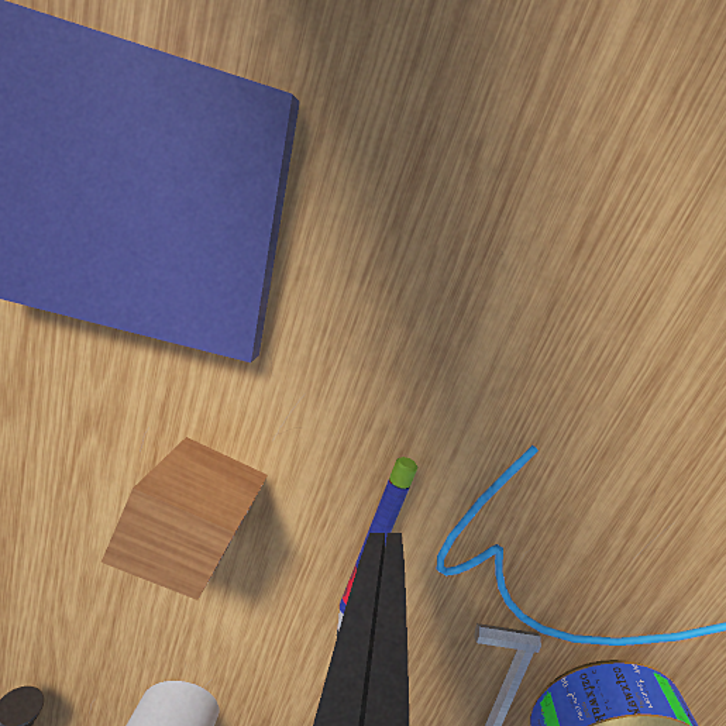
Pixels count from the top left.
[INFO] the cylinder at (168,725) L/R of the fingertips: left
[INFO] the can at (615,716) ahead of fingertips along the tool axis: 1.9 centimetres
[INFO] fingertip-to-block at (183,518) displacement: 7.3 centimetres left / 0.2 centimetres up / 1.1 centimetres forward
